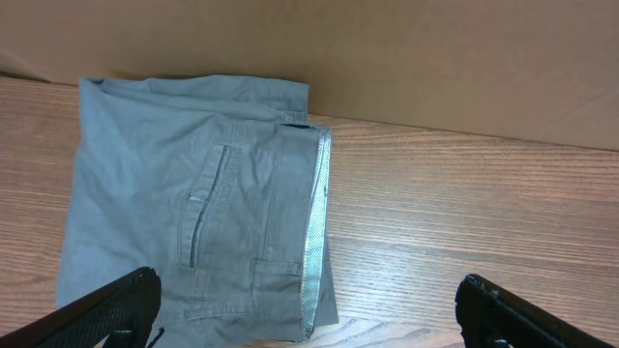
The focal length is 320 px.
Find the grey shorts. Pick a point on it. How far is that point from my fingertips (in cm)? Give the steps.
Where the fingertips would meet: pixel (307, 286), depth ≈ 9.5 cm
Grey shorts: pixel (200, 179), depth ≈ 32.5 cm
Ahead = object depth − fingertip depth = 32.5 − 9.5 = 23.0 cm
Right of the fingertips ≈ -11.3 cm
Down from the fingertips ≈ -2.9 cm
Straight-line distance = √(ahead² + right² + down²) = √(23.0² + (-11.3)² + (-2.9)²) = 25.8 cm
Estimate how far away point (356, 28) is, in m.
0.270
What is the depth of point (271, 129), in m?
0.331
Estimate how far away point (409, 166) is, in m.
0.421
